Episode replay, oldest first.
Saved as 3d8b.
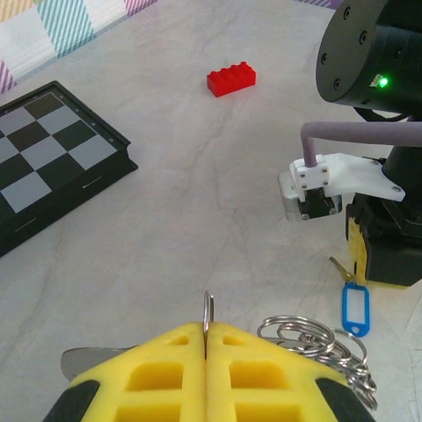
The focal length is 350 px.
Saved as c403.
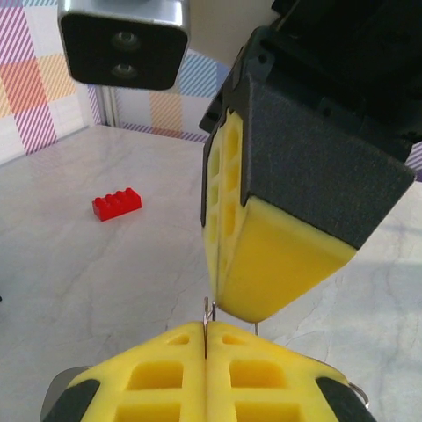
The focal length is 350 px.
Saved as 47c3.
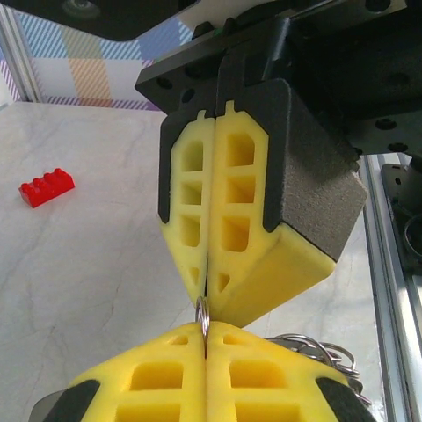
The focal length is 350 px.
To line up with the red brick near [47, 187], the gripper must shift left.
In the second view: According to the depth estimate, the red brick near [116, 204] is 19 inches from the camera.
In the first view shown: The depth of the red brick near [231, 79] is 19 inches.
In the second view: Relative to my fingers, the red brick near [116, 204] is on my left.
